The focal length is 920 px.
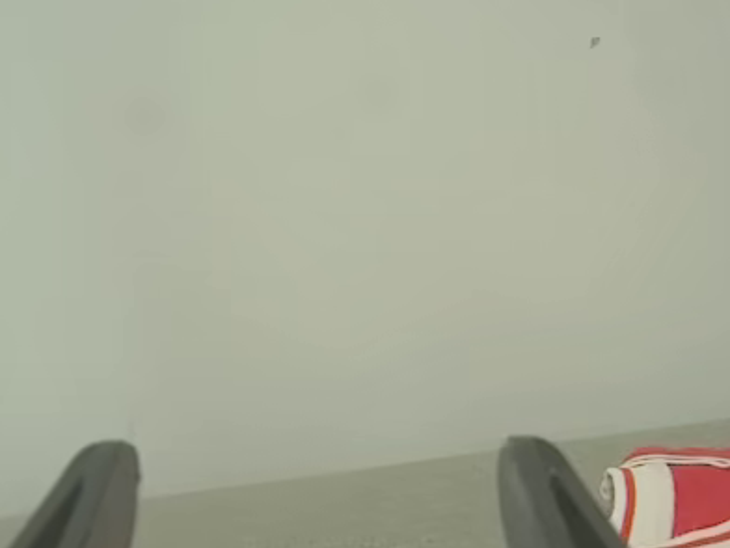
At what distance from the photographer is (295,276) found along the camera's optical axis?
64.2 cm

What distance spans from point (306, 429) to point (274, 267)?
0.389ft

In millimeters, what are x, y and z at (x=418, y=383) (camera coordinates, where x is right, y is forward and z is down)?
(37, 640, 76)

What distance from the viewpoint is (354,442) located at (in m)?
0.66

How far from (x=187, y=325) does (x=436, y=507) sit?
0.26m

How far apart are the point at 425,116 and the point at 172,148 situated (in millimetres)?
171

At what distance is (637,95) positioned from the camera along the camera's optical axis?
0.59 m

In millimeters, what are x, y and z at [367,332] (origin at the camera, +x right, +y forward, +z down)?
(2, 640, 41)

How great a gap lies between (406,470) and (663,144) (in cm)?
25.5

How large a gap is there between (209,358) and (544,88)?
289 millimetres

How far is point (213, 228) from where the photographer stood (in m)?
0.64

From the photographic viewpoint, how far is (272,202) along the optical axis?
63.6 cm

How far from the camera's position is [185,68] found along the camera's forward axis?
0.63 metres

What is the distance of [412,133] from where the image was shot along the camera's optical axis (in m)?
0.61

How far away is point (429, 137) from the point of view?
0.61m

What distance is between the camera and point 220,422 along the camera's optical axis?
26.32 inches

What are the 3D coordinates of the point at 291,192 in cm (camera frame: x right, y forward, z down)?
(-4.9, 63.2, -5.2)
